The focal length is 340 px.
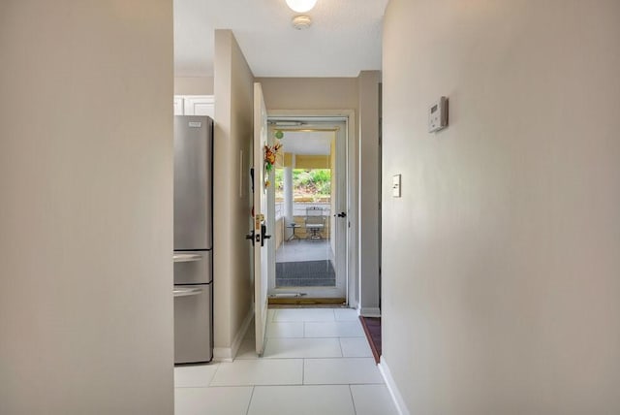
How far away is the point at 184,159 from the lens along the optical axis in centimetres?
239

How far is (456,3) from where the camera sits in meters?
1.14

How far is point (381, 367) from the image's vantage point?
90.0 inches

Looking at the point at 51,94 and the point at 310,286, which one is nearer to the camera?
the point at 51,94

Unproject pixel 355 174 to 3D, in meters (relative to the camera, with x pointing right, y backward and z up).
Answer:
(0.47, -3.49, 0.35)

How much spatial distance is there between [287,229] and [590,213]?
3.81 metres

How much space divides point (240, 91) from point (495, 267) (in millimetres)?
2559

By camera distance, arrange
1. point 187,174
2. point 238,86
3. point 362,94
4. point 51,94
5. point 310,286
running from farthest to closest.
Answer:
point 310,286 > point 362,94 > point 238,86 > point 187,174 > point 51,94

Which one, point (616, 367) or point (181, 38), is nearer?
point (616, 367)

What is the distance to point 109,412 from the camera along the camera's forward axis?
2.90 ft

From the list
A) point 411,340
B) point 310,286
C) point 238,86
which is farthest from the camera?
point 310,286

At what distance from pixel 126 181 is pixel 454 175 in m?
1.05

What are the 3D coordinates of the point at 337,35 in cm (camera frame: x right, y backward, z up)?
(21, -261, 133)

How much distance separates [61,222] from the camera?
2.36ft

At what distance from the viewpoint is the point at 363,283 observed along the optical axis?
3.38 meters

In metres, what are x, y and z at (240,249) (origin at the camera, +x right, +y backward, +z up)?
(-0.61, -2.97, -0.37)

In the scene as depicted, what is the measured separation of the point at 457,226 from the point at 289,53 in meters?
2.39

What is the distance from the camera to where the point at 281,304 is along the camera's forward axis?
373 cm

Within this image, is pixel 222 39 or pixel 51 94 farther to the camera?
pixel 222 39

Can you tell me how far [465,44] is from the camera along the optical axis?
1.06m

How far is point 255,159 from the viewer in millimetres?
2545

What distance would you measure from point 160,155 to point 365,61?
2.43m

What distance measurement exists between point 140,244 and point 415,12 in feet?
5.14
